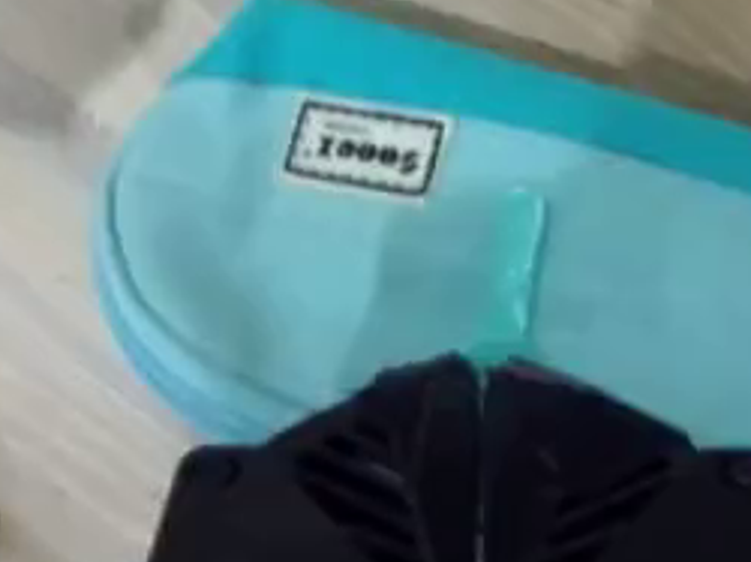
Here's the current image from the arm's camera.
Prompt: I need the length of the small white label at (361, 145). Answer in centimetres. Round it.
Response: 3 cm

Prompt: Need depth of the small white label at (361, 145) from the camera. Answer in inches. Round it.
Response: 9 in

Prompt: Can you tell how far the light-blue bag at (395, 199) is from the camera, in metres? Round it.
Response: 0.23 m

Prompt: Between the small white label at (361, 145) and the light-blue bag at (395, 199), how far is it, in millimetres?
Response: 15 mm

